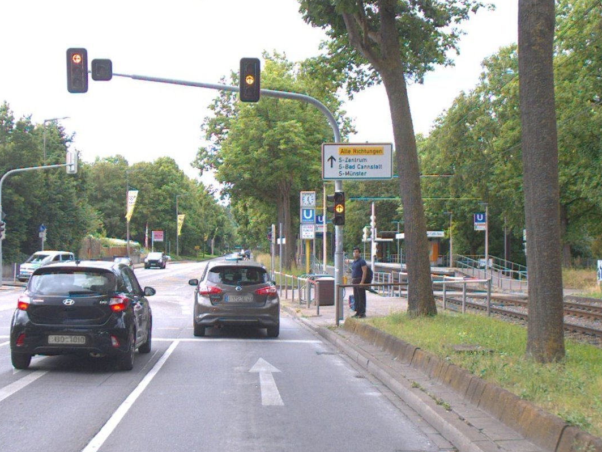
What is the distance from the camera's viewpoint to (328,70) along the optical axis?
22568 mm

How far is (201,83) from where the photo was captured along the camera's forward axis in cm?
2308

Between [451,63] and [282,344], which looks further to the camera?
[451,63]

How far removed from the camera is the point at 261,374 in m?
12.4

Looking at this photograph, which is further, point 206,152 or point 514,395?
point 206,152

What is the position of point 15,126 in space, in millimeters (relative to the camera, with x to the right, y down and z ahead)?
(-18522, -6167, 58926)

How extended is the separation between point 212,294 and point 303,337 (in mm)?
2511

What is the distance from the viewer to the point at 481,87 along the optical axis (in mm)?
62498

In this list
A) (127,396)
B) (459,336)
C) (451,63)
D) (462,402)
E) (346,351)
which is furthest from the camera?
(451,63)

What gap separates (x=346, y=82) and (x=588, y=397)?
1575cm

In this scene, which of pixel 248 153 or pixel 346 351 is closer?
pixel 346 351

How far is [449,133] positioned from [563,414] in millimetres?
59197

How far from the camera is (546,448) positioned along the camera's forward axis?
6894 mm

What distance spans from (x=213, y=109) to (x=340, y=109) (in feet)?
31.8

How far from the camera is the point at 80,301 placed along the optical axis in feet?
40.5

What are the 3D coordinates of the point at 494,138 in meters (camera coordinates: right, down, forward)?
(11.54, -4.98, 55.23)

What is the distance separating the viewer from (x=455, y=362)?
10.5 meters

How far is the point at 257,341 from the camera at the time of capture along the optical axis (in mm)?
17843

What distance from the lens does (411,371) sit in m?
11.8

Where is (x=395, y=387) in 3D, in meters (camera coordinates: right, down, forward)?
(1.15, 1.88, 11.15)

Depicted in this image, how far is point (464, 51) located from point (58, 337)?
1295 centimetres

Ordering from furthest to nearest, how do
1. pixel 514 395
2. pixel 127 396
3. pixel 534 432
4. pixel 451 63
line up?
pixel 451 63
pixel 127 396
pixel 514 395
pixel 534 432

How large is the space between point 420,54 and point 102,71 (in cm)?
815
